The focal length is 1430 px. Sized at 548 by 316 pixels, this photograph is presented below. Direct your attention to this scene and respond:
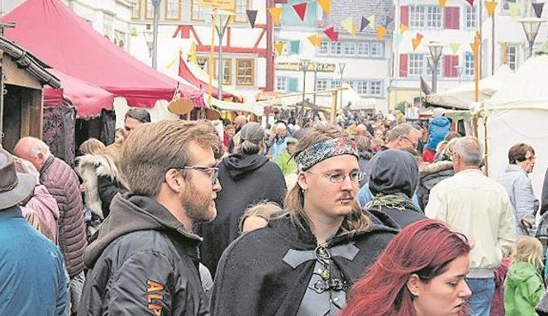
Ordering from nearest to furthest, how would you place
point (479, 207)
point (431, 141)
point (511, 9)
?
point (479, 207) < point (431, 141) < point (511, 9)

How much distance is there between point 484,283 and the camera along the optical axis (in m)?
10.7

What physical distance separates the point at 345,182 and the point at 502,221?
5.93m

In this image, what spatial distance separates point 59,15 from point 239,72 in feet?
185

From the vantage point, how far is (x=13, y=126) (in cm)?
1522

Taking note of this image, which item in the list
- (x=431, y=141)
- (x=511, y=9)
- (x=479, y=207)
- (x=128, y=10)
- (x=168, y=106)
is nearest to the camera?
(x=479, y=207)

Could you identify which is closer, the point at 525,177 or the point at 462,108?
the point at 525,177

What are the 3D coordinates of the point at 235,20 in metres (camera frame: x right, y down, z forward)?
(-2.05, -7.24, 75.35)

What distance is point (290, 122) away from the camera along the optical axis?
62.3 meters

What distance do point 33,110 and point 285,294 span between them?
10.5m

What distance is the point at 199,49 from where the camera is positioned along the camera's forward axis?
7368cm

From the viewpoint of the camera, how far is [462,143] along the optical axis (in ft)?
35.6

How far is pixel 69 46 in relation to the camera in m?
19.0

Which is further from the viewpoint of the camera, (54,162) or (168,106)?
(168,106)

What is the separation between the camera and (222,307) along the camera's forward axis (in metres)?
4.85

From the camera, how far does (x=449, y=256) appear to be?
3914mm

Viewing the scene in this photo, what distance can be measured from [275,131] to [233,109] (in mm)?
10601

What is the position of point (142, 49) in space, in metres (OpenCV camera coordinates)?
(-3.90, -3.23, 42.48)

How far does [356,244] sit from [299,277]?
10.7 inches

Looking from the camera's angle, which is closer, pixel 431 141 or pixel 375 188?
pixel 375 188

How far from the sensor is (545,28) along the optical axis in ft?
236

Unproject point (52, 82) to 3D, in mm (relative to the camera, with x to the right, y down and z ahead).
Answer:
(-2266, -774, 14616)

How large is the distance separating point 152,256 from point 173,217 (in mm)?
218
